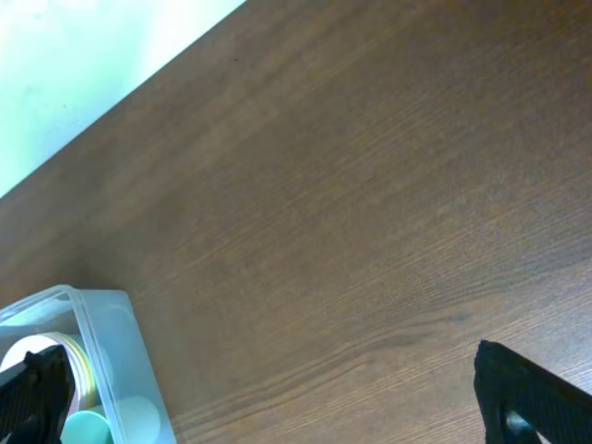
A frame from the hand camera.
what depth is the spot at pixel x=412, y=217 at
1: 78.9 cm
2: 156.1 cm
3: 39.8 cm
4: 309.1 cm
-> 3: 39.8 cm
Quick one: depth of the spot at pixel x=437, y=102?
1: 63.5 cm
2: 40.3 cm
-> 2: 40.3 cm
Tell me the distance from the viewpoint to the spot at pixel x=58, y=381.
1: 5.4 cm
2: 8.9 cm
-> 2: 8.9 cm
